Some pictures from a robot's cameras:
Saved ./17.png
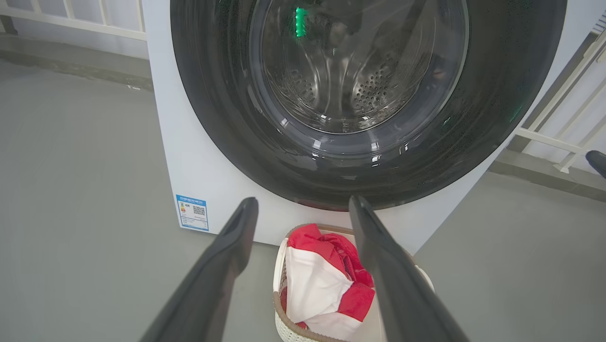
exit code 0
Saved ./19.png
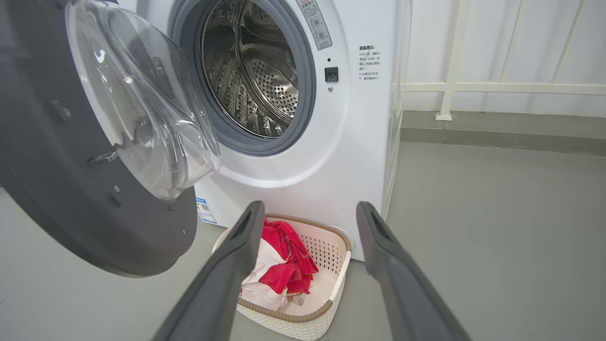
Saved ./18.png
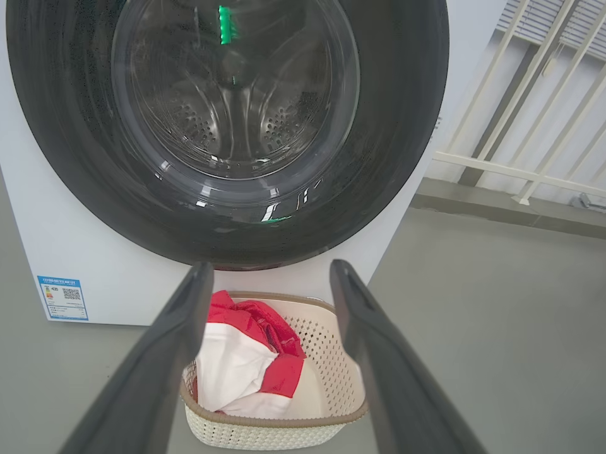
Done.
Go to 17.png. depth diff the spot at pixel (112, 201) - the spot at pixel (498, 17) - 28.7 cm
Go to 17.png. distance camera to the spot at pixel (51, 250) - 43.0 cm
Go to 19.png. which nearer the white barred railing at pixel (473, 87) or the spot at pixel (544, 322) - the spot at pixel (544, 322)
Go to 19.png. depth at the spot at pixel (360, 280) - 57.7 cm
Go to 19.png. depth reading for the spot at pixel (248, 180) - 59.3 cm
